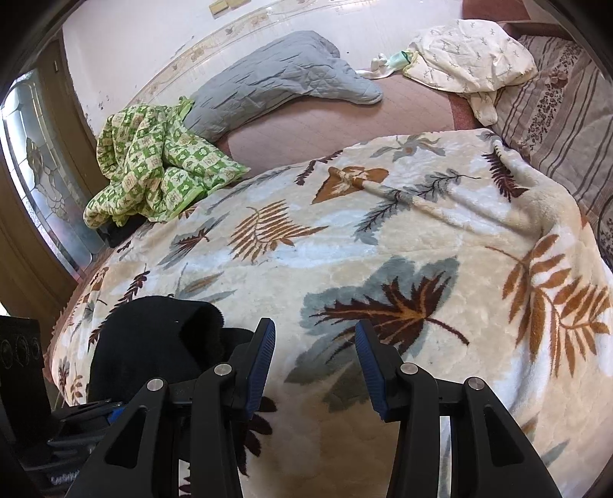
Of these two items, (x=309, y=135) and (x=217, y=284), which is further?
(x=309, y=135)

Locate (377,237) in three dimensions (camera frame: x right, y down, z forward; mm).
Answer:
(73, -29, 256)

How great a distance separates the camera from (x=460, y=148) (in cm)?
35.3

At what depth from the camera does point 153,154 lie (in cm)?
49.6

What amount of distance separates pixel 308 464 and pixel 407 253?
205 mm

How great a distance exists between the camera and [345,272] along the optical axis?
0.771 ft

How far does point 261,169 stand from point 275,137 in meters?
0.098

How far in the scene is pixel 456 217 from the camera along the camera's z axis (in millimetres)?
224

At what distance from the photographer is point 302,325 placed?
20.3 centimetres

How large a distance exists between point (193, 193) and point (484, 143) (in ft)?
2.271

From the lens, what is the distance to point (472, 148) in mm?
340

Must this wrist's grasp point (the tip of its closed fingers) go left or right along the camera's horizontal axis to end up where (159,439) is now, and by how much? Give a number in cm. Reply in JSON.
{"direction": "left", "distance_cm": 4.5}

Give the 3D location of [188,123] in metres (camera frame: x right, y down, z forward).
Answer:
(-0.378, -0.426, 0.554)

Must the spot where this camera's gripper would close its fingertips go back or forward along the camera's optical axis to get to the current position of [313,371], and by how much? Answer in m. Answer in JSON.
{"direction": "forward", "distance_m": 0.036}

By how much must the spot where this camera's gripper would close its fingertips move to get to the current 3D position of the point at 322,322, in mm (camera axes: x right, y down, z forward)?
(8, 14, 69)

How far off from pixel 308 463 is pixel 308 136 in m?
0.627

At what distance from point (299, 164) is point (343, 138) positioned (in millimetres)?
128

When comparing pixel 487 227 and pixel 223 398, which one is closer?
pixel 223 398

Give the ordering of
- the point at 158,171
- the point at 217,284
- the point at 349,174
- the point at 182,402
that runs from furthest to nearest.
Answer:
1. the point at 158,171
2. the point at 349,174
3. the point at 217,284
4. the point at 182,402

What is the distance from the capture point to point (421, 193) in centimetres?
29.1

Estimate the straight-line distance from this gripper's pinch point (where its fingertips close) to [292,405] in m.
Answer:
0.071

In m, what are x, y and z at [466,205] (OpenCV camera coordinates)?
(0.185, -0.070, 0.236)

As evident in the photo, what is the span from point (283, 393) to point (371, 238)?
18.4 centimetres

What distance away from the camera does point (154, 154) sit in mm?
499

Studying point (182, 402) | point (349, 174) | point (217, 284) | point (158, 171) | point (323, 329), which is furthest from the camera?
point (158, 171)

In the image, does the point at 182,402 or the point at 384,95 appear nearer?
the point at 182,402

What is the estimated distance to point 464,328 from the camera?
14.7 cm
